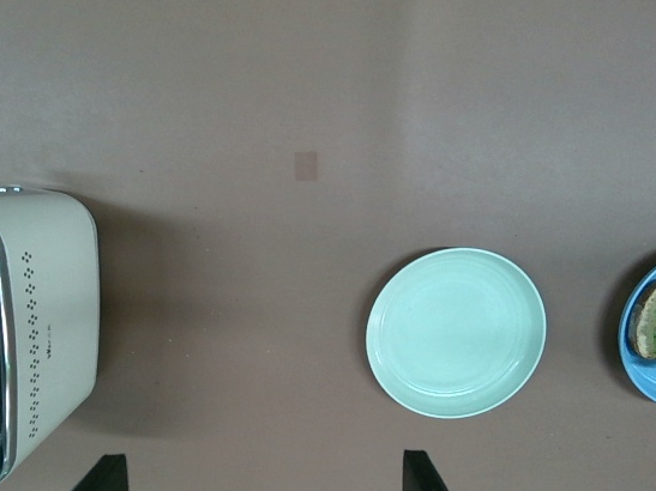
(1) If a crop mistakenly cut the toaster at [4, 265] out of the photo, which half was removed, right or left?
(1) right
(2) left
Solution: (2) left
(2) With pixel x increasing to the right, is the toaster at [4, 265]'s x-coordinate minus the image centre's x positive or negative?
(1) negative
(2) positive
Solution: (1) negative
